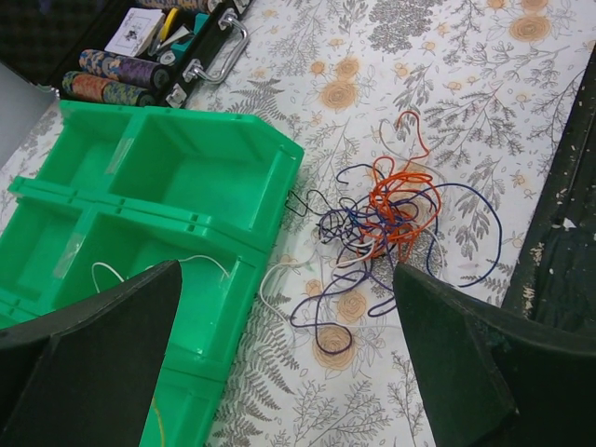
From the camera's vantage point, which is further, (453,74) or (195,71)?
(195,71)

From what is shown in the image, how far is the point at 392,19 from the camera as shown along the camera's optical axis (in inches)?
18.22

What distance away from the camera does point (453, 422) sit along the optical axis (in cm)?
9.5

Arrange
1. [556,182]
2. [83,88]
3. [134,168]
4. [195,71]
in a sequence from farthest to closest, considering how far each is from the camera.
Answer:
[83,88]
[195,71]
[134,168]
[556,182]

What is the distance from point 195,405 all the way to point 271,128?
26.4 centimetres

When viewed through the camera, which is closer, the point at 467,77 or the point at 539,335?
the point at 539,335

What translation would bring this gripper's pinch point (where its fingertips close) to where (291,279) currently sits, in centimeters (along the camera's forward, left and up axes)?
(21.9, -0.3, -3.5)

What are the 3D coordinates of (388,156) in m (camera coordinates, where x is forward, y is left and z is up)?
(0.390, -0.105, 0.075)

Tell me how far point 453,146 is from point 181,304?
1.075 feet

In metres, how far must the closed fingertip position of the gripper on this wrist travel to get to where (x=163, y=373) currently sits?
0.200

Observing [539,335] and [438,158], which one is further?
[438,158]

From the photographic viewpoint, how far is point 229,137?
1.292 ft

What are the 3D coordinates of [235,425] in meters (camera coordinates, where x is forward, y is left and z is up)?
(0.330, 0.051, -0.180)

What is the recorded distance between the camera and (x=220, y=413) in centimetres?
33.9

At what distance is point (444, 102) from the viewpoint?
39.6 centimetres

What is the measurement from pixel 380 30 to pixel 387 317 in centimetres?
35.8

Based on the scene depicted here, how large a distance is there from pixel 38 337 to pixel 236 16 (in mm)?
544

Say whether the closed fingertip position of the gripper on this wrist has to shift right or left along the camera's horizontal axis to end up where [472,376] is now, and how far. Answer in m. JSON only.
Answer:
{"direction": "right", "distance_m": 0.045}

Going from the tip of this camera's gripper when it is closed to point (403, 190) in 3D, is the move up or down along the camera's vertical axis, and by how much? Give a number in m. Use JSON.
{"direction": "up", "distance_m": 0.053}

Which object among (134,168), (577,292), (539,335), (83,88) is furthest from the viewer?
(83,88)

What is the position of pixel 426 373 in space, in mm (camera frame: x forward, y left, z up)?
(114, -43, -46)

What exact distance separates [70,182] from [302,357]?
405 mm

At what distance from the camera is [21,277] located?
1.526ft

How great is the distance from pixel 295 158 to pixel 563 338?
325 millimetres

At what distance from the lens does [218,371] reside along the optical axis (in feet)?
1.040

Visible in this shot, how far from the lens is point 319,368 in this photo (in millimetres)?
329

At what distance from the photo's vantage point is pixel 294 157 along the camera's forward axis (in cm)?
38.1
